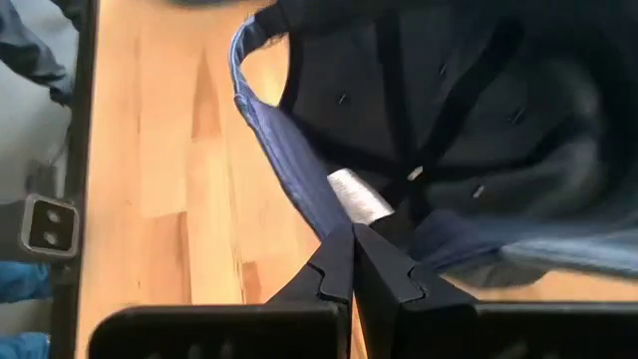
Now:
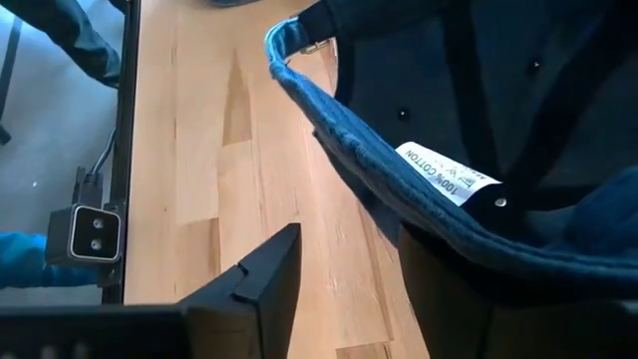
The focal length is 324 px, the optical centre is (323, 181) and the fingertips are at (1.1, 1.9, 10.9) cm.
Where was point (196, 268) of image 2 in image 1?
[163, 263]
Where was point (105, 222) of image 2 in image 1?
[61, 216]
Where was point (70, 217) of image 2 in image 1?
[24, 209]
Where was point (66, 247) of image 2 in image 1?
[19, 239]
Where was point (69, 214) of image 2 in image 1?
[23, 207]
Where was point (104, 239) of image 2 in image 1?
[59, 233]
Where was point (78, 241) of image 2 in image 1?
[33, 234]
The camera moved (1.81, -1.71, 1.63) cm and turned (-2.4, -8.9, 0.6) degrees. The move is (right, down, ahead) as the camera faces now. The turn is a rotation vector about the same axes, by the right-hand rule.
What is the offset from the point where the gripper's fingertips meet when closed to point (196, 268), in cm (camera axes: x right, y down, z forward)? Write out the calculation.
In image 1: (163, 263)
Lens distortion: small
With the camera's turn undone = (163, 263) rotated by (2.4, 8.9, -0.6) degrees = (223, 246)
Parallax in x = 223 - 196 = 27 px
Pixels from centre = 223 - 323 = -100 px
Depth = (focal length * move right - pixels from centre * move ahead) / parallax = (324 * 1.81 - (-100) * 1.63) / 27 = (586.44 - (-163)) / 27 = 749.44 / 27 = 27.8 cm
Right of the camera = (x - centre x) * depth / focal length = (196 - 323) * 27.8 / 324 = -10.9 cm
Down from the camera = (y - centre y) * depth / focal length = (268 - 181) * 27.8 / 324 = 7.5 cm
Offset = (right, down, depth) - fingertips = (-10.9, 7.5, 27.8) - (1.1, 1.9, 10.9) = (-12.0, 5.6, 16.9) cm
Between the fingers? no
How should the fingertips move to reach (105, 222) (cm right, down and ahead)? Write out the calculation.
In image 1: (61, 216)
Lens distortion: small
With the camera's turn undone = (61, 216) rotated by (2.4, 8.9, -0.6) degrees = (136, 202)
Parallax in x = 136 - 105 = 31 px
Pixels from centre = 136 - 323 = -187 px
Depth = (focal length * move right - pixels from centre * move ahead) / parallax = (324 * 1.81 - (-187) * 1.63) / 31 = (586.44 - (-304.81)) / 31 = 891.25 / 31 = 28.8 cm
Right of the camera ~ -19.7 cm
Down from the camera ~ 3.7 cm
Offset = (right, down, depth) - fingertips = (-19.7, 3.7, 28.8) - (1.1, 1.9, 10.9) = (-20.8, 1.8, 17.9) cm
Between the fingers? no
